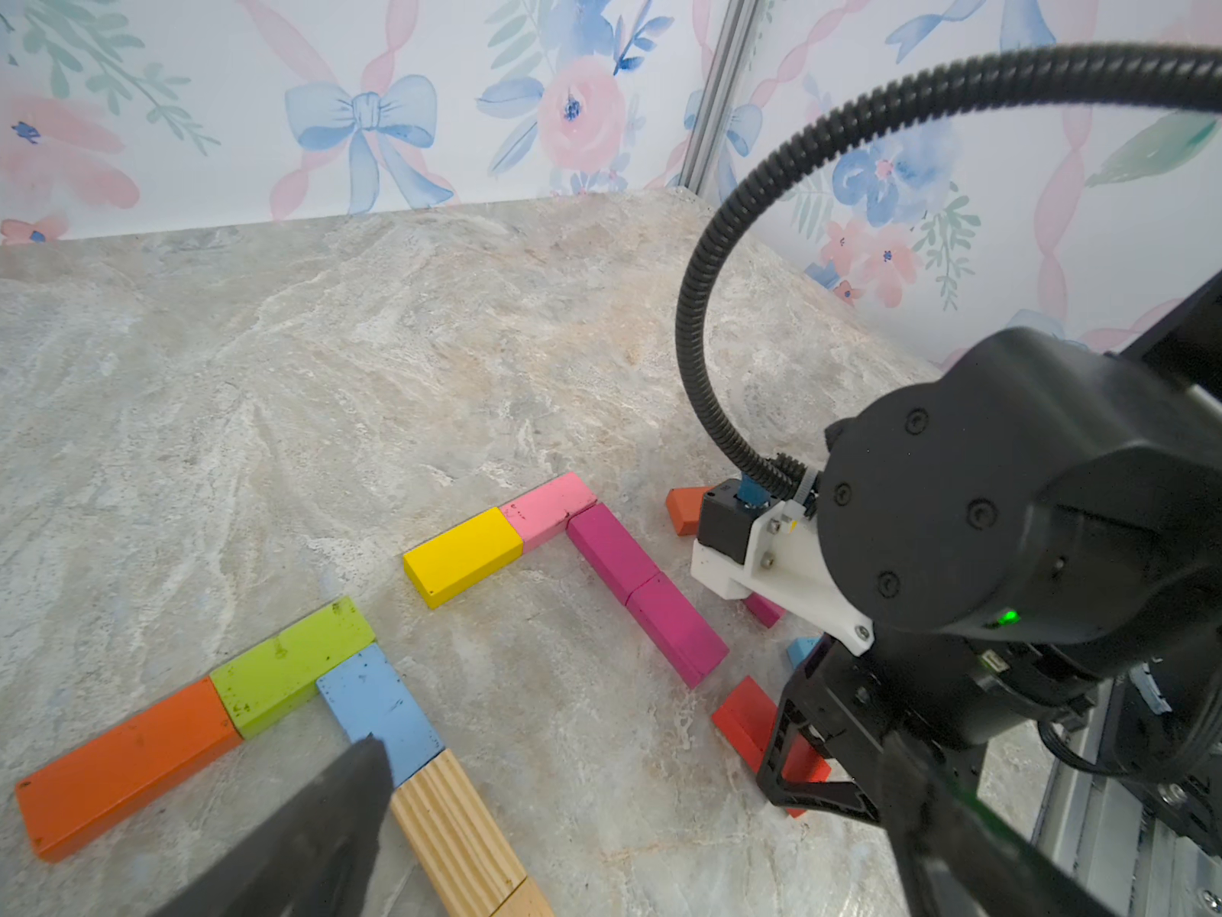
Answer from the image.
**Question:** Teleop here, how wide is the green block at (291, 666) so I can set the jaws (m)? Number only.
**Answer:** 0.030

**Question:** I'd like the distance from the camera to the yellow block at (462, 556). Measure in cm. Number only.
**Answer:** 28.3

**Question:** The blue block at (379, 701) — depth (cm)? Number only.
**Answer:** 22.8

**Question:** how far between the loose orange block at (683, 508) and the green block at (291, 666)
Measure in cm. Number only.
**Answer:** 22.8

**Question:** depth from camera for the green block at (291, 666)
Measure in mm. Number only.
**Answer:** 228

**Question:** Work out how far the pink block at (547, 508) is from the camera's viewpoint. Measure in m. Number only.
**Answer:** 0.319

